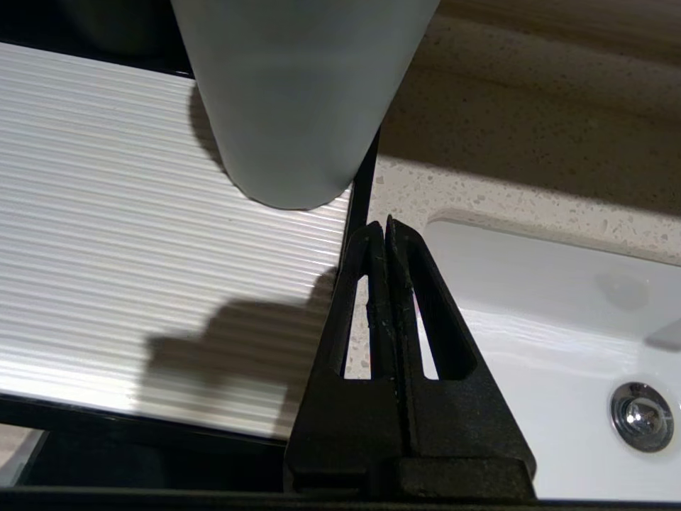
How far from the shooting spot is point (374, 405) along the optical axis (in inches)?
3.20

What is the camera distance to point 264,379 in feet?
0.531

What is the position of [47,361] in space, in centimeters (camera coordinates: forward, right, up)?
(15.5, -9.9, -3.6)

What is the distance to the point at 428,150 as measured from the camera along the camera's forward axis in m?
0.288

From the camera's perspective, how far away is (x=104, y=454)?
0.589 feet

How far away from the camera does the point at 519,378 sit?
1.272ft

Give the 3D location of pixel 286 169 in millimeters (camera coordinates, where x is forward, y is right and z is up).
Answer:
(157, -18, 29)

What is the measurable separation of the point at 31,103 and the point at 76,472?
0.152 m

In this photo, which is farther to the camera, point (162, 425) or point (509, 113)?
point (509, 113)

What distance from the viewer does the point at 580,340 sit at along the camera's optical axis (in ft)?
1.315

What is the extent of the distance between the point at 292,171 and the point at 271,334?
0.059m

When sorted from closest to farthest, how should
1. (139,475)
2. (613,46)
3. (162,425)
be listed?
(162,425) < (139,475) < (613,46)

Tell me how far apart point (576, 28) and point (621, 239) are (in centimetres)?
13.2

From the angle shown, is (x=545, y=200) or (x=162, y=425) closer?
(x=162, y=425)

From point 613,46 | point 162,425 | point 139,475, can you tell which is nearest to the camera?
point 162,425

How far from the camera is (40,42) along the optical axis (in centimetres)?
20.6

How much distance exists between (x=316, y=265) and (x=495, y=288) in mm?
212

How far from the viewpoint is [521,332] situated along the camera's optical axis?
0.394 metres

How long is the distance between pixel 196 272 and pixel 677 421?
43.3cm

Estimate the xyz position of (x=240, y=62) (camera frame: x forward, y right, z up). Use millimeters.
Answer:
(113, -25, 47)

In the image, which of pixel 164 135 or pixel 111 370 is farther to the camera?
pixel 164 135

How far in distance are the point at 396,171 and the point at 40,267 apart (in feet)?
0.622

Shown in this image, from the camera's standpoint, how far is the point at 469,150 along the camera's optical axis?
292mm
